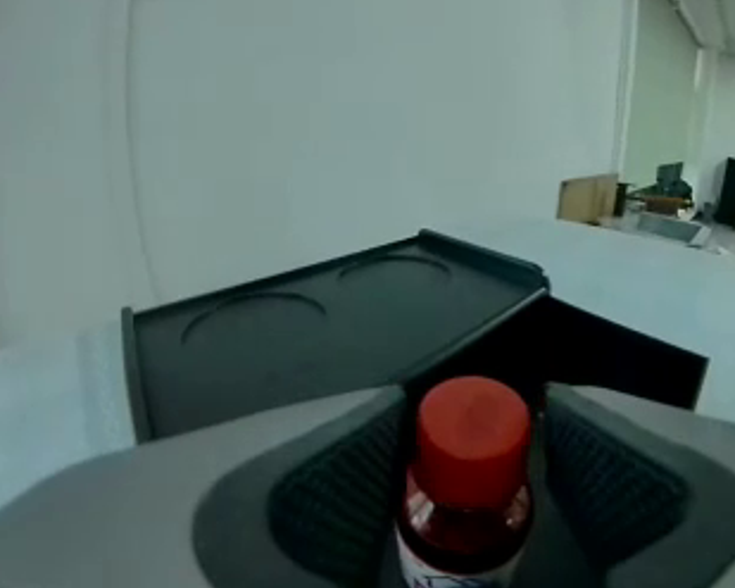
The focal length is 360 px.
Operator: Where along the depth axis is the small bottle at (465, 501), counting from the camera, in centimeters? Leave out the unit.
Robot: 9.1
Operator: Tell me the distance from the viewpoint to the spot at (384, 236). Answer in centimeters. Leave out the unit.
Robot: 81.1
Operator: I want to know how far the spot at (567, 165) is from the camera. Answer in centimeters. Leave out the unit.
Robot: 115.5
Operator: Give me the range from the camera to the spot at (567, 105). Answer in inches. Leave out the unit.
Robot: 40.6
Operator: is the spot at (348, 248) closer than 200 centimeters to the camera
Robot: yes
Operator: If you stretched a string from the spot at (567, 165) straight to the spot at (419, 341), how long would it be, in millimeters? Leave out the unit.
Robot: 1305
